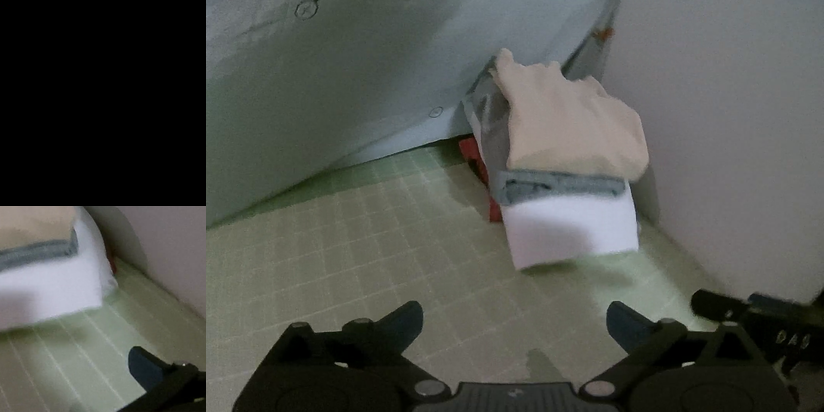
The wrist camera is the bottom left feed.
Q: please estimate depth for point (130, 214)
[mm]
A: 389 mm.
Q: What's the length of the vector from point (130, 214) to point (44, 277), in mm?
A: 176 mm.
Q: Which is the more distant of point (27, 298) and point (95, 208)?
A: Point (95, 208).
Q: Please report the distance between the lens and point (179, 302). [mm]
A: 386 mm.
